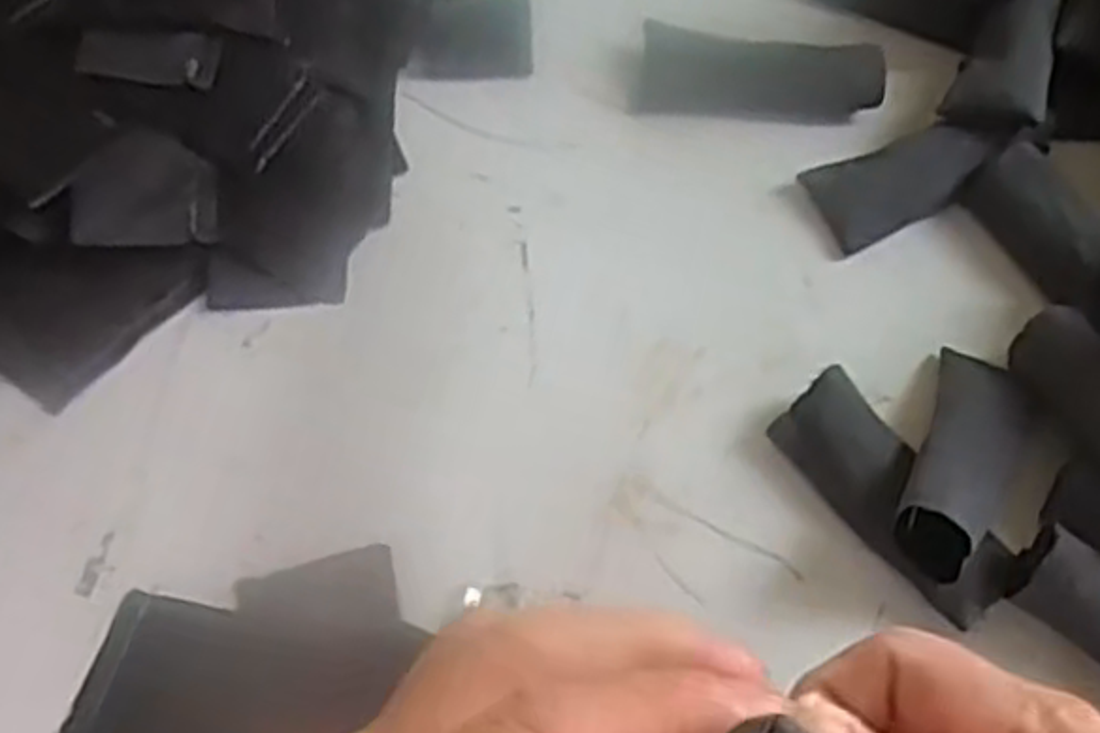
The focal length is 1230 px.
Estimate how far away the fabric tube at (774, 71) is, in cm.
54.8
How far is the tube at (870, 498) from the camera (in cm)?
44.6
